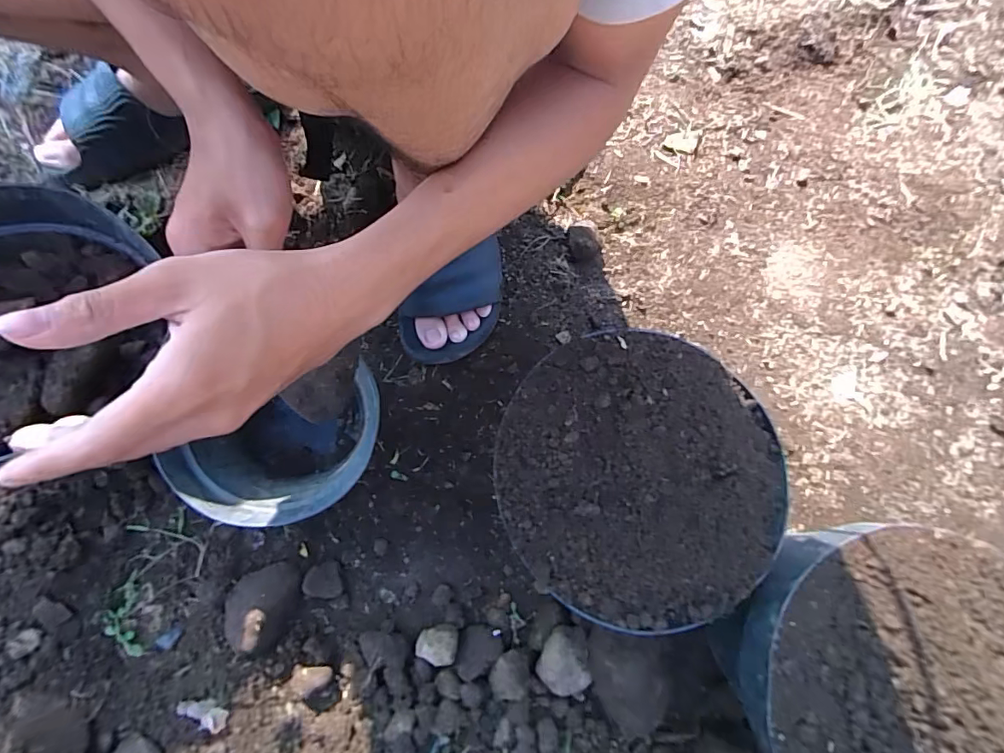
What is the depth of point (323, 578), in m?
0.48
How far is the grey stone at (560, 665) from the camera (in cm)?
45.9
